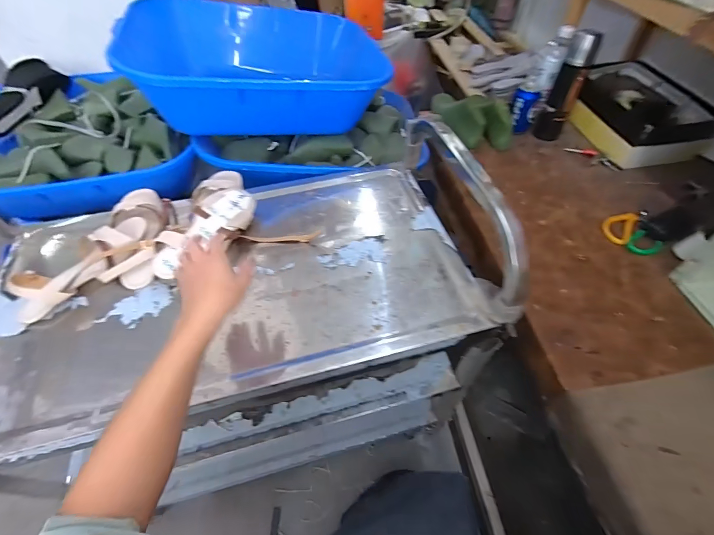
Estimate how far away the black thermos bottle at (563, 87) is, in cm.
86.7
